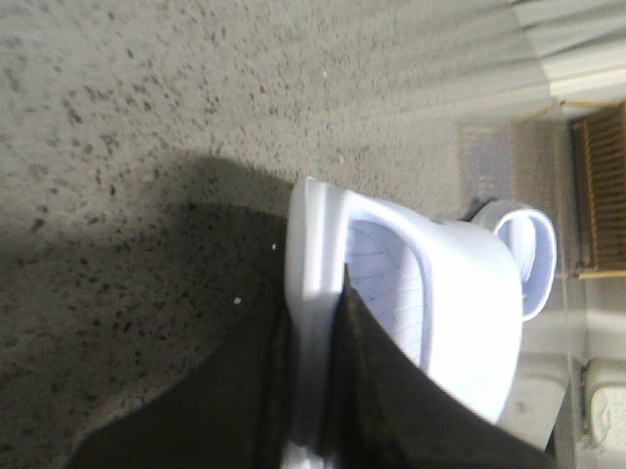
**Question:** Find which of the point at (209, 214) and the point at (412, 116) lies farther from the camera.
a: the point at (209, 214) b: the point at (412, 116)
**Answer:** b: the point at (412, 116)

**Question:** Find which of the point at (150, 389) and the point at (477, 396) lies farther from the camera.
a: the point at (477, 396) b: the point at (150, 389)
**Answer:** a: the point at (477, 396)

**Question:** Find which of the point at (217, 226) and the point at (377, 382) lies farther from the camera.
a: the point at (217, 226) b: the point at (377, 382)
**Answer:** a: the point at (217, 226)

